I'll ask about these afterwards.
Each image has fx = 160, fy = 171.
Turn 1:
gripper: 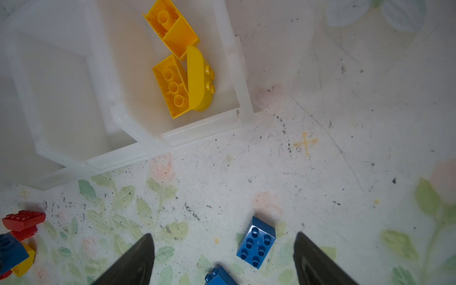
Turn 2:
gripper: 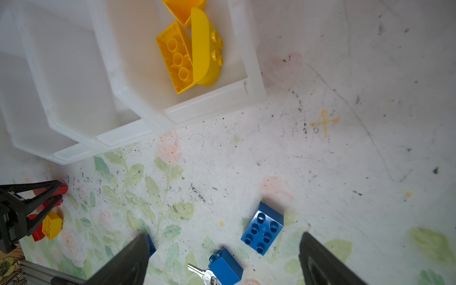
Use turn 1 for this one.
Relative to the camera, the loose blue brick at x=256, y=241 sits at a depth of 19.7 centimeters.
